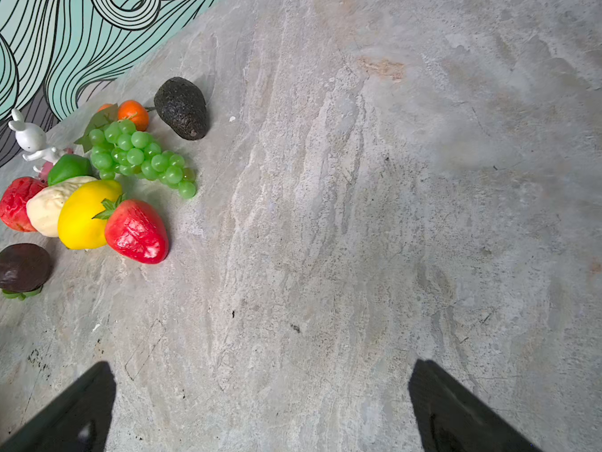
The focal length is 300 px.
Operator: If a hook dragged the small orange at [137, 111] horizontally until it lined up with the picture's centre, would it move right or left?
Robot: right
Operator: In a list sorted by increasing x-coordinate, would an object exactly at the image centre come after or before the small orange at [137, 111]?
Robot: after
Operator: Measuring in pixels up from the bottom edge of the photo, is the strawberry at [137, 236] at a lesser height than the small orange at [137, 111]?
Robot: yes
Operator: In pixel coordinates with the origin at the top-left and y increasing downward, which has the smaller y value: the small orange at [137, 111] or the strawberry at [137, 236]?
Robot: the small orange
